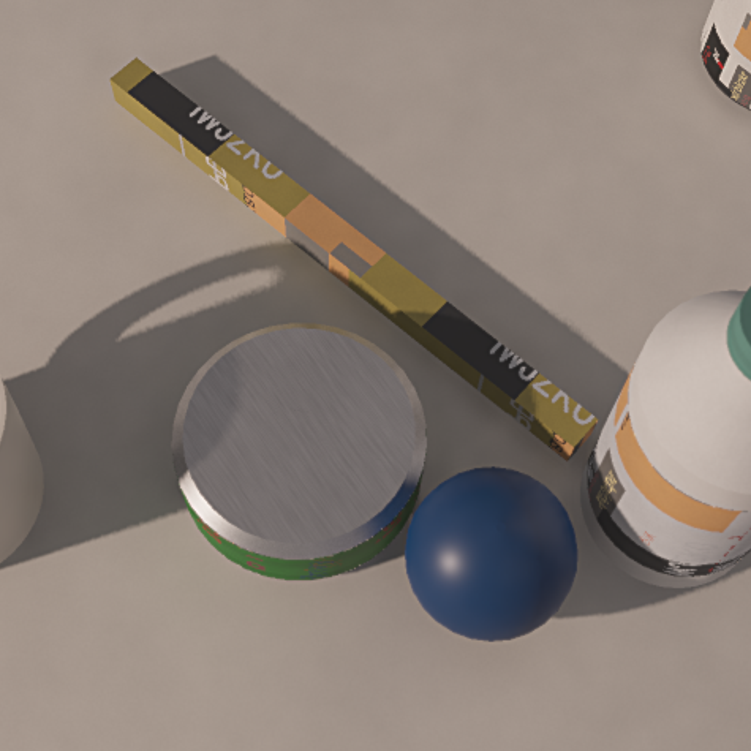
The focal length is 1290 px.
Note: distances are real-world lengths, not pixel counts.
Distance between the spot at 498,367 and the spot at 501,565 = 9.4 centimeters
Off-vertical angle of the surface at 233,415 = 90 deg
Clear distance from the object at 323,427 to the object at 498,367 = 2.3 centimeters
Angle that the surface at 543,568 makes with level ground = 39 deg
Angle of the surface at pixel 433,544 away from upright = 43 deg
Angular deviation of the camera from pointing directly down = 24 deg
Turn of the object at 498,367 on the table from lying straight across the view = 41 deg
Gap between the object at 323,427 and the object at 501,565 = 0.4 centimeters
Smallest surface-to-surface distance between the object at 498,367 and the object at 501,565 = 2.7 centimeters
